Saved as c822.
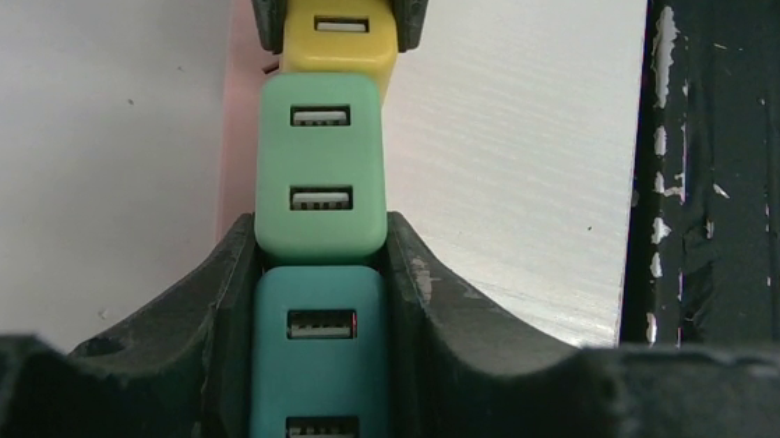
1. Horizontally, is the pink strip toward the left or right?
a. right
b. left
b
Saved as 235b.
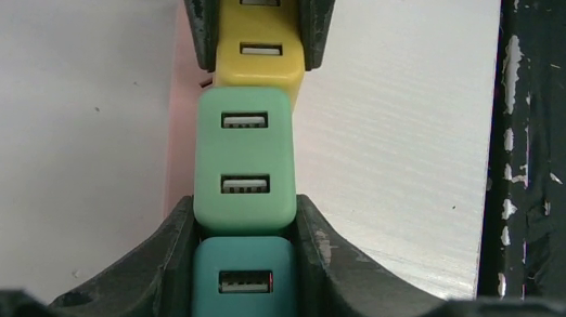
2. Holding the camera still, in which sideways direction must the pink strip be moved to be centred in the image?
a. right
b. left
a
